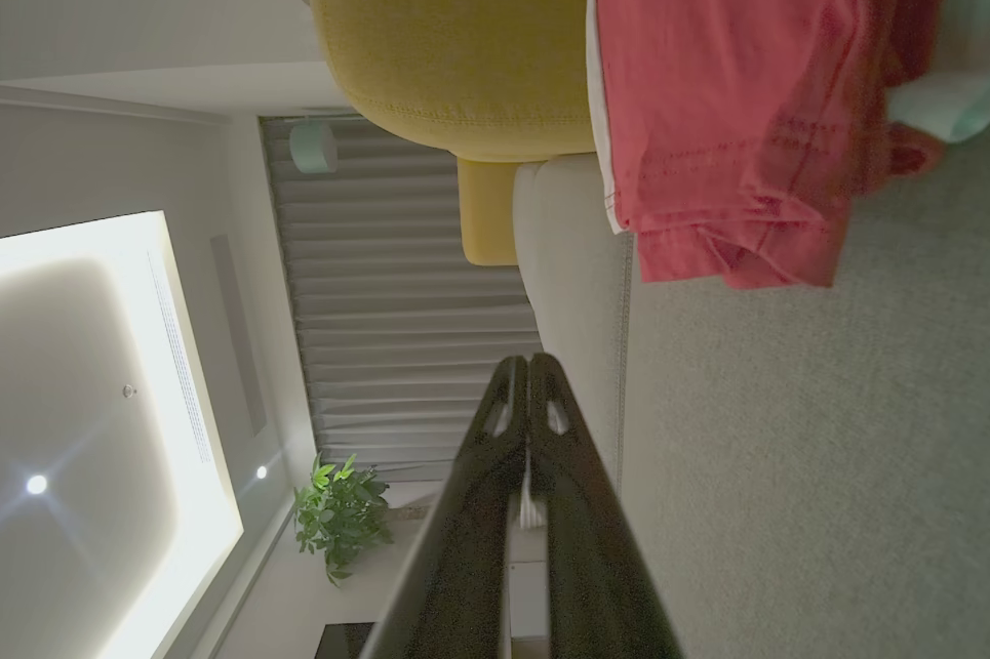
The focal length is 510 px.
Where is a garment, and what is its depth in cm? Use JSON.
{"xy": [766, 22], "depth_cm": 11.7}
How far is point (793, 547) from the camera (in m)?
0.192
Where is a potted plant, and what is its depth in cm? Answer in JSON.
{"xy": [339, 503], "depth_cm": 352.3}
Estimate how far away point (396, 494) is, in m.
4.202
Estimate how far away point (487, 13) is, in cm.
47.0
